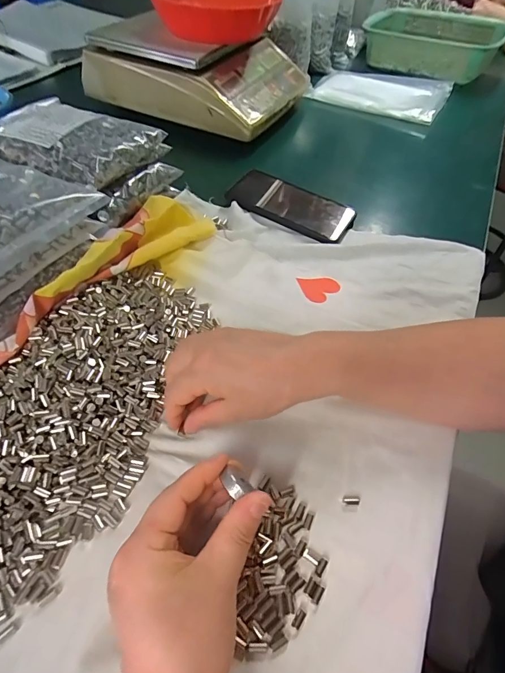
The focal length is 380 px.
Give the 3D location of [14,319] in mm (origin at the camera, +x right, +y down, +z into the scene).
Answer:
(-210, -15, 328)

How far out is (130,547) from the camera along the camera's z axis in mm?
188

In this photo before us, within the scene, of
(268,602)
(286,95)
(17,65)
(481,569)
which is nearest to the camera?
(268,602)

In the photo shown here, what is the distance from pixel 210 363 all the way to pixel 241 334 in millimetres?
34

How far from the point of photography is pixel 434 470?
11.49 inches

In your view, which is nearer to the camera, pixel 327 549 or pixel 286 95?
pixel 327 549

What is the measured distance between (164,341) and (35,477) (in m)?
0.148

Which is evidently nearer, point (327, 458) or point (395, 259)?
point (327, 458)

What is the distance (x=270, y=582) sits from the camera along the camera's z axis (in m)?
0.240

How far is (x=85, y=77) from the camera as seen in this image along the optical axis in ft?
2.043

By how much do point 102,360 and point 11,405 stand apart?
0.074 m

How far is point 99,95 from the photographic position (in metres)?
0.639

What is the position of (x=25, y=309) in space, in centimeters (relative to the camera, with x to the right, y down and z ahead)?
(-19.7, -2.3, 32.3)

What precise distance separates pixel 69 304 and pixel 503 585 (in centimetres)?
45.5

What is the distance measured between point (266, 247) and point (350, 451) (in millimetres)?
250

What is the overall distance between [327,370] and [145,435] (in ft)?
0.499

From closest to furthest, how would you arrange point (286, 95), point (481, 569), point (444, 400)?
point (444, 400) < point (481, 569) < point (286, 95)

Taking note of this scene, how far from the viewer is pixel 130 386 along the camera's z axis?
31.3cm

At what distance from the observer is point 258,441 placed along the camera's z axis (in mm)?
300

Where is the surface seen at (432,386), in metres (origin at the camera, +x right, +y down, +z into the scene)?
(0.133, 0.037, 0.281)

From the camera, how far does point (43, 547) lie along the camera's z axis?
0.791ft

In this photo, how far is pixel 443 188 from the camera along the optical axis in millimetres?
568
